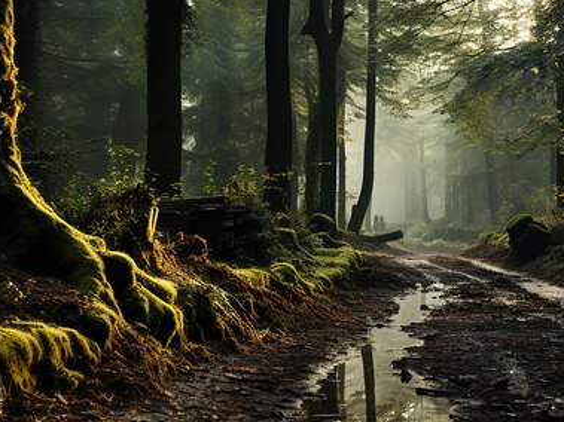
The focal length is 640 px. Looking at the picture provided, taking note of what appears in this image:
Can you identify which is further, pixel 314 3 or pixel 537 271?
pixel 314 3

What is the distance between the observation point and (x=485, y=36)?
25190 mm

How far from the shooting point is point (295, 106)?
107 ft

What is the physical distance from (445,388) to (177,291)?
2998 mm

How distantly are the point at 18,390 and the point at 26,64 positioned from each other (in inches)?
613

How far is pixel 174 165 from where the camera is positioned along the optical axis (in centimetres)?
1160

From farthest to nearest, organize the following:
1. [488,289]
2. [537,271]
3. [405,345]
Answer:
[537,271]
[488,289]
[405,345]

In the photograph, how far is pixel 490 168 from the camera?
41.5m

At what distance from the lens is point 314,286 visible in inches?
436

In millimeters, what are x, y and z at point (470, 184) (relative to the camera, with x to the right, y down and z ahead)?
(16109, -2236, 53910)

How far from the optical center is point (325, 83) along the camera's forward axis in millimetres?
21599

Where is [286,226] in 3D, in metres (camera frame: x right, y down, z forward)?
(0.11, 0.36, 14.79)

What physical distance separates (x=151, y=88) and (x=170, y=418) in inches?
311

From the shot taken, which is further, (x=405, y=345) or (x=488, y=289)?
(x=488, y=289)

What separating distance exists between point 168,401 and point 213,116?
30.0 metres

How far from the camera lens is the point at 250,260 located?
1066cm

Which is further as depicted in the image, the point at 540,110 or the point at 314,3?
the point at 540,110

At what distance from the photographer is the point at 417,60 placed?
27.0 metres

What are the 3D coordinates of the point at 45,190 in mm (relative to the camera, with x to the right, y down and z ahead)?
(-5060, -420, 14446)

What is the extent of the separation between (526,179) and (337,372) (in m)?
44.1

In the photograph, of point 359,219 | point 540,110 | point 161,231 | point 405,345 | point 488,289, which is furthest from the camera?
point 540,110

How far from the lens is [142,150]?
32.7m

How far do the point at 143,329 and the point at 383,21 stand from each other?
19048 millimetres
